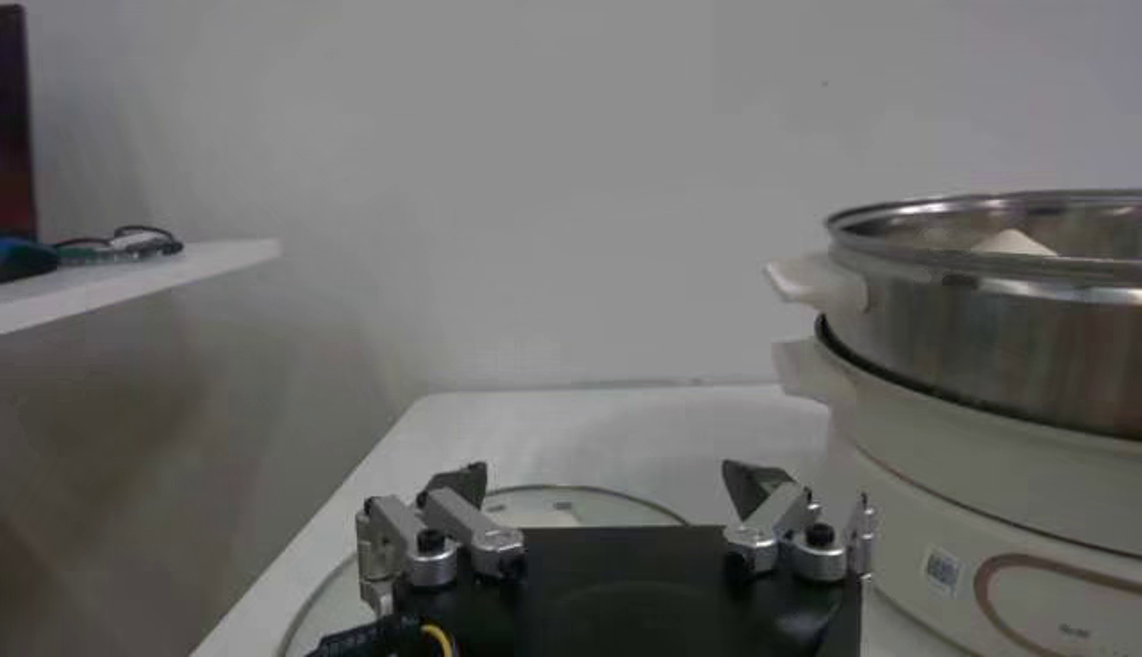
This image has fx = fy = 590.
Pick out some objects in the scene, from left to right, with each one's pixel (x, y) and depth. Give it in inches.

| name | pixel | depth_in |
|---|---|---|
| blue computer mouse | [20, 257] | 18.3 |
| white wall shelf | [59, 293] | 15.4 |
| white electric steamer pot | [978, 359] | 10.4 |
| stainless steel steamer basket | [1028, 306] | 9.6 |

